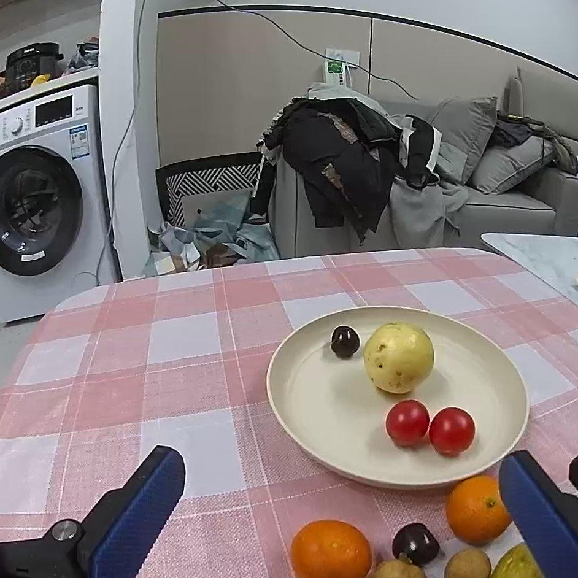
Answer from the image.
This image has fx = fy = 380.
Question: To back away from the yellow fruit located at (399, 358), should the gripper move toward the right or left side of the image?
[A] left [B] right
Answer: [A]

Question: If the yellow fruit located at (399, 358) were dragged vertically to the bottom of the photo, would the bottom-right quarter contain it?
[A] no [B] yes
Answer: [B]

